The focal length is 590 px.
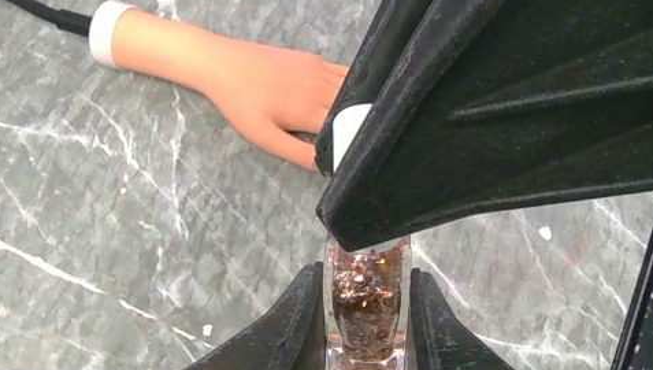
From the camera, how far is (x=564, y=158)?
11.1 centimetres

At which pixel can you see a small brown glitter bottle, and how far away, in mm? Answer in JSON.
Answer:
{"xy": [367, 321], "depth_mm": 134}

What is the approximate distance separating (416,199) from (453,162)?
1.1 centimetres

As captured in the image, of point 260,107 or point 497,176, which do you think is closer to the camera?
point 497,176

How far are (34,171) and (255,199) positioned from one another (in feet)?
0.528

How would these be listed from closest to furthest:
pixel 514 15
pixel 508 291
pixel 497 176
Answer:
pixel 514 15, pixel 497 176, pixel 508 291

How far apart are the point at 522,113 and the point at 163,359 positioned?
344 millimetres

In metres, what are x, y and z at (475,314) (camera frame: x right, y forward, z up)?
(0.102, 0.392, -0.088)

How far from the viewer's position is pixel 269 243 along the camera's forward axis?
422 mm

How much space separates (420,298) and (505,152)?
0.033m

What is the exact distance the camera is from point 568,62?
0.318ft

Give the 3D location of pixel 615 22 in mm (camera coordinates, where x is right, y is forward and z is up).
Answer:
(47, 92, 27)

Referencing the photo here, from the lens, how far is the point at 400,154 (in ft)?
0.352

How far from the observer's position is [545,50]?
0.095 m

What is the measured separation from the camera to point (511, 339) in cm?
38.4

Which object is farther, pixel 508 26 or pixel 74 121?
pixel 74 121

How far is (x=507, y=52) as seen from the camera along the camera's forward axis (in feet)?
0.312

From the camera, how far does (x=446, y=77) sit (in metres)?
0.097
